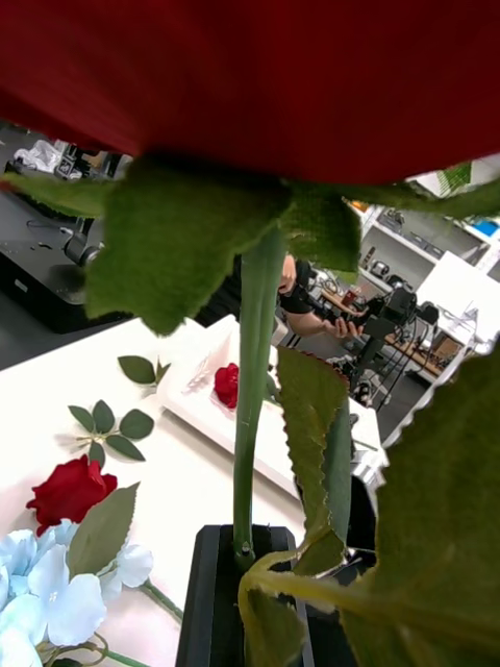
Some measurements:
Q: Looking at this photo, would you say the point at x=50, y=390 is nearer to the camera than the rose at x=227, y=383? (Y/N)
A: Y
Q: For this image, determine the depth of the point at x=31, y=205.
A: Approximately 316.4 cm
